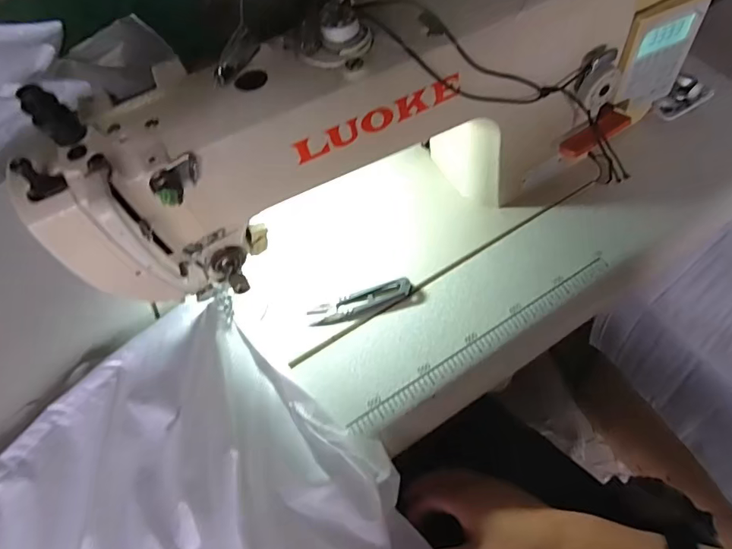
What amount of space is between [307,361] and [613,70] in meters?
0.36

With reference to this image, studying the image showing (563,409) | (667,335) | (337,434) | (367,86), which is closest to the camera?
(367,86)

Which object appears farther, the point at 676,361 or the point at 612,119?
the point at 676,361

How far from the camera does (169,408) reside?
0.45 meters

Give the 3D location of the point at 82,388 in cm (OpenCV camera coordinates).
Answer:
(-24.3, 9.6, 45.8)

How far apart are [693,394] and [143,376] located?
0.66m

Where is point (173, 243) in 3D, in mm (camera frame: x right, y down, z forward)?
(-123, -22, 328)

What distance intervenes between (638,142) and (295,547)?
0.52 m

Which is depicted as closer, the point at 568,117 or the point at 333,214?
the point at 568,117

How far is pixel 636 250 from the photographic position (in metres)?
0.44

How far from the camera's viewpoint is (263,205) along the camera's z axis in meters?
0.35

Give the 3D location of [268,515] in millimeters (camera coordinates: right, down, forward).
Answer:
(-70, 181, 385)

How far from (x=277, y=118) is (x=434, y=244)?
258 millimetres

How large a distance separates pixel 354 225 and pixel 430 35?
26.1 cm

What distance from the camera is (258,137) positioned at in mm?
305

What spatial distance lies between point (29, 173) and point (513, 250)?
37.5 centimetres

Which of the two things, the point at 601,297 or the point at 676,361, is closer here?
the point at 601,297

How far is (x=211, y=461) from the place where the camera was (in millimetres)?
404

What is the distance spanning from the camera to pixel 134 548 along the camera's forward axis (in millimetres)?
400

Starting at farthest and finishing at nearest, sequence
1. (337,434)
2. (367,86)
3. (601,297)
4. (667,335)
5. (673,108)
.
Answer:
(667,335) > (673,108) > (601,297) > (337,434) > (367,86)

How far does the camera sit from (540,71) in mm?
364

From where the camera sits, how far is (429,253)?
1.679ft

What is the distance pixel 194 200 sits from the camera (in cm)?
31.7
